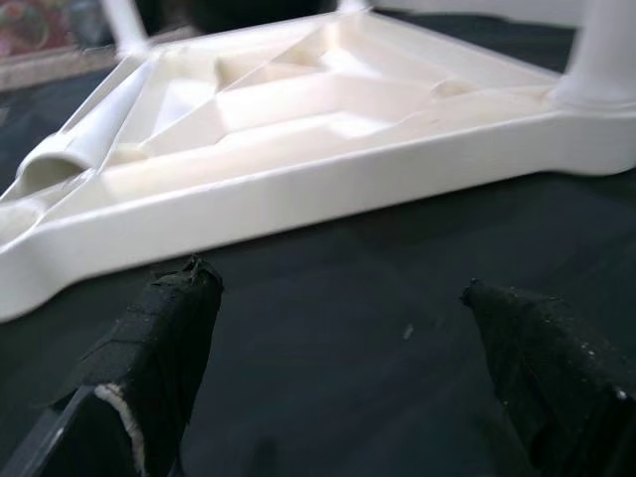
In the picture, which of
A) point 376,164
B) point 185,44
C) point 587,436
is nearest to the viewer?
point 587,436

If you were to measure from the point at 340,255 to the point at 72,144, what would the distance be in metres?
0.16

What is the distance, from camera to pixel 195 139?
0.28 metres

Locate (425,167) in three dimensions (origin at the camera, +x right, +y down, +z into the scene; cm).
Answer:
(5.2, -3.5, 19.8)

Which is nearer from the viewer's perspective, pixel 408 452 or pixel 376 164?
pixel 408 452

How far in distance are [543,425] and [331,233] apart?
138 mm

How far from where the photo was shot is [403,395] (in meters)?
0.13

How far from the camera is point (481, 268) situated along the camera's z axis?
169 mm

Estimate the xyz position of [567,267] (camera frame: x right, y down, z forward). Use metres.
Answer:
(0.100, 0.012, 0.162)

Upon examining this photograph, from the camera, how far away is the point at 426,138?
19.2 centimetres

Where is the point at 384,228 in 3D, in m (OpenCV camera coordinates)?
(0.031, -0.005, 0.199)

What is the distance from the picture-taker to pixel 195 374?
0.277 ft

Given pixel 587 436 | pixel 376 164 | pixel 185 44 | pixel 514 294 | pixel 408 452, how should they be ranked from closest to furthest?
1. pixel 587 436
2. pixel 514 294
3. pixel 408 452
4. pixel 376 164
5. pixel 185 44

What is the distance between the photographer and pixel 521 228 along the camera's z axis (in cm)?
18.6

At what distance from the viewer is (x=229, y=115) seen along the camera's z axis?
311 millimetres

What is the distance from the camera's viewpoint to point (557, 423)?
6.8cm

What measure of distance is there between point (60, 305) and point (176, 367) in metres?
0.14

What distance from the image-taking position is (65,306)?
178 millimetres

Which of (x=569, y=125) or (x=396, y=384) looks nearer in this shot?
(x=396, y=384)

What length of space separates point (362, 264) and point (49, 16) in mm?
1001

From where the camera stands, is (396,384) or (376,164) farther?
(376,164)

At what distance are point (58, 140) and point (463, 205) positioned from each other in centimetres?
21.8

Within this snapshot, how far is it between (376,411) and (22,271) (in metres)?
0.16
